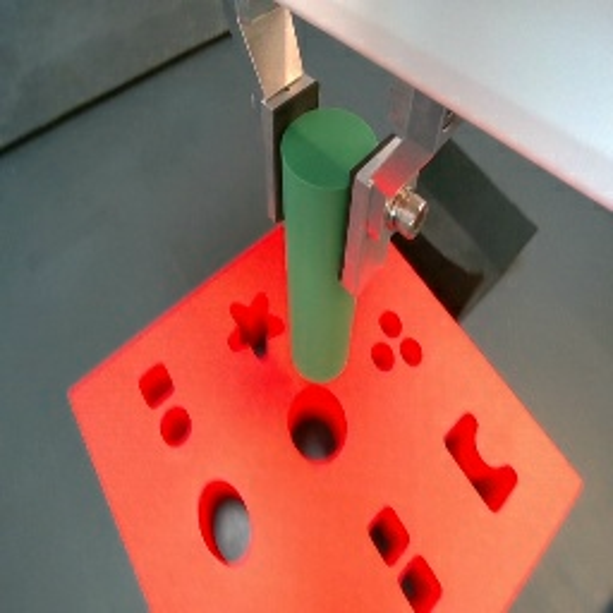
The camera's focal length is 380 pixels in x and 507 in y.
Q1. Need depth of the spot at (496, 223) from the camera. Reply in plain English.
A1. The distance from the camera to the spot at (496, 223) is 33.0 cm.

Q2. How far is the spot at (73, 190) to the spot at (104, 453)? Reply in plain English.
A2. The spot at (73, 190) and the spot at (104, 453) are 22.4 cm apart.

Q3. Estimate the distance from the camera to the spot at (441, 381). Reply in plain English.
A3. Relative to the camera, the spot at (441, 381) sits at a depth of 24.4 cm.

Q4. which is deeper the spot at (104, 453) or the spot at (240, 173)
Reply in plain English.
A4. Out of the spot at (104, 453) and the spot at (240, 173), the one further from the camera is the spot at (240, 173).

Q5. ok so the spot at (73, 190) and the spot at (444, 281), which one is further away from the camera in this shot
Reply in plain English.
A5. Seen from the camera, of the spot at (73, 190) and the spot at (444, 281) the further one is the spot at (73, 190).

Q6. How far back from the lens is the spot at (85, 61)? Reply in plain English.
A6. The range from the camera to the spot at (85, 61) is 38.1 cm.

